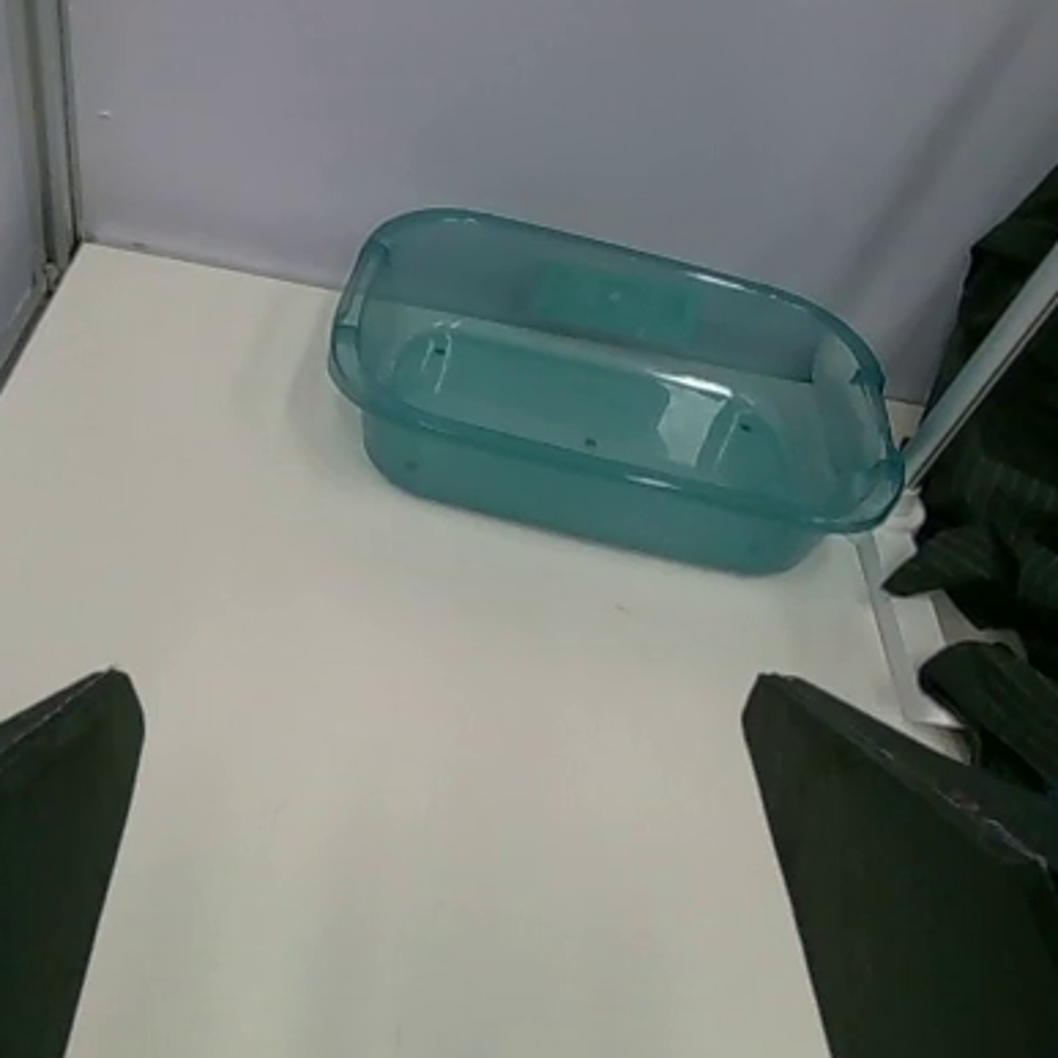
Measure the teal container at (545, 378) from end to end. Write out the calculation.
Physical span ≈ 36.7 cm
Endpoints: (333, 325), (901, 467)
Span in the image = sqrt((901 - 333)^2 + (467 - 325)^2) = 585 px
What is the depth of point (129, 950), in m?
0.460
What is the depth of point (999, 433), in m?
0.722
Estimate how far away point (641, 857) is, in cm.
53.9
